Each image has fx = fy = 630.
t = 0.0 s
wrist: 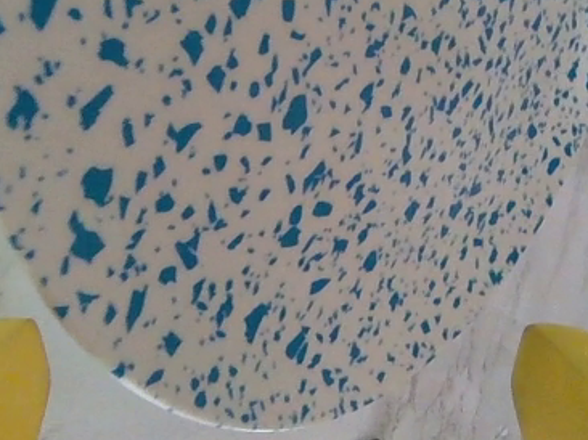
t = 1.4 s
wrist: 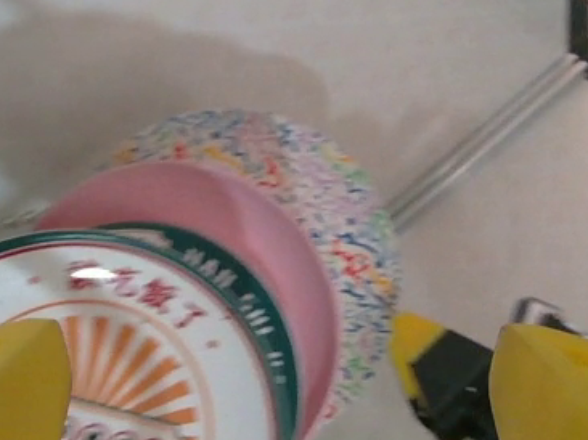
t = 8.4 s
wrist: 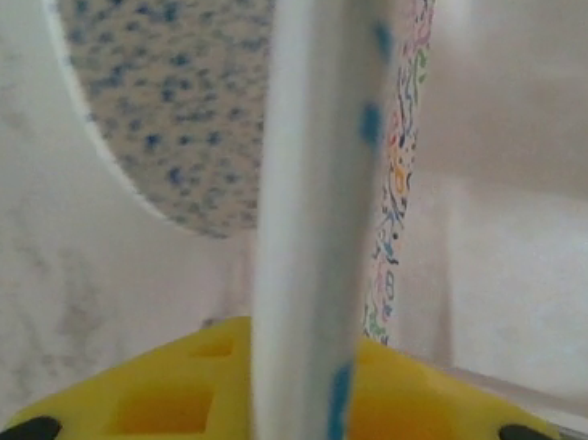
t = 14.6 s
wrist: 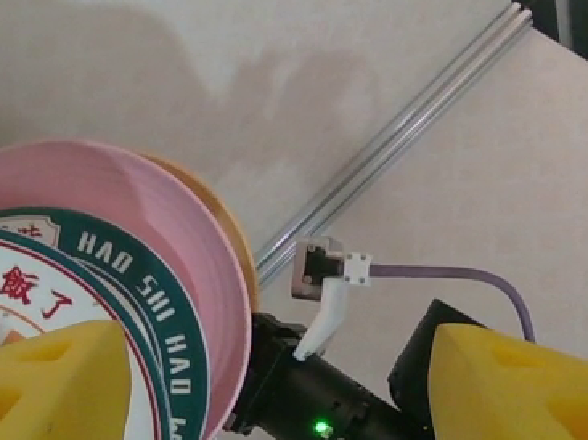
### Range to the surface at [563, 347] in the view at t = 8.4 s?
Around 59 centimeters

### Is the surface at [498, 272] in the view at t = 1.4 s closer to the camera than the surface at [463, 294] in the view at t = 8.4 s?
No

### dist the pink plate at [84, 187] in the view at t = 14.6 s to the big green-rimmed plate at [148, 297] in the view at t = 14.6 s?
Around 7 centimeters

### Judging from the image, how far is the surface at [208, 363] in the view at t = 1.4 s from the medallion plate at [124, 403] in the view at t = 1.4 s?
Around 4 centimeters

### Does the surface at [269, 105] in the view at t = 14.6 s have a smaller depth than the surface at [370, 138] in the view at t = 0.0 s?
No

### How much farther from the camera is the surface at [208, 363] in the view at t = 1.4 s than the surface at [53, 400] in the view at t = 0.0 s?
16 centimeters

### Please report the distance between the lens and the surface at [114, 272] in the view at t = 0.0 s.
Around 10 centimeters

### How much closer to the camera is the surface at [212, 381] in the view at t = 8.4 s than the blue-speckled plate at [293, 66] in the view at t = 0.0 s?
5 centimeters

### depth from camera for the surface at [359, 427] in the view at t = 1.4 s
Around 86 centimeters

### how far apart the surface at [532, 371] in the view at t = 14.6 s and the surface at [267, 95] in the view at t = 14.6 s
Around 63 centimeters

